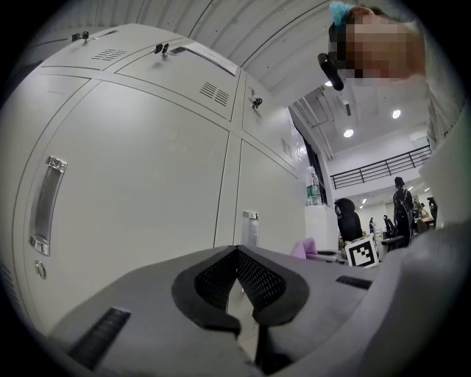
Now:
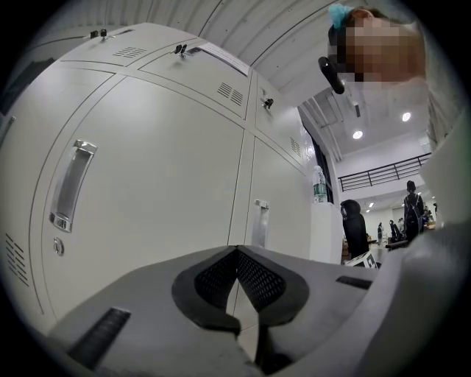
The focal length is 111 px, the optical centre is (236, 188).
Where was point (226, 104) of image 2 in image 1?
[209, 105]
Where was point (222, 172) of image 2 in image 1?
[204, 181]
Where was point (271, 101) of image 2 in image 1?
[259, 100]
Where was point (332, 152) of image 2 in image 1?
[323, 150]
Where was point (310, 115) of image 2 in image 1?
[301, 115]
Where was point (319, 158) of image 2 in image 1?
[311, 157]
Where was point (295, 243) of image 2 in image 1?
[289, 249]
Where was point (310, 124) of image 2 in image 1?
[301, 124]
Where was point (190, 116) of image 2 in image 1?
[168, 121]
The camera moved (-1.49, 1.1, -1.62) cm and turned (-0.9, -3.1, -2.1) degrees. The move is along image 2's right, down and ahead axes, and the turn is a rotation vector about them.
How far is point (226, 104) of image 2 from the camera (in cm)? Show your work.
In image 1: (209, 105)
Lens distortion: too large to triangulate
Depth ≈ 21.3 cm
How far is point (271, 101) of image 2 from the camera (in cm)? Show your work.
In image 1: (259, 100)
Lens distortion: too large to triangulate
Depth ≈ 28.7 cm
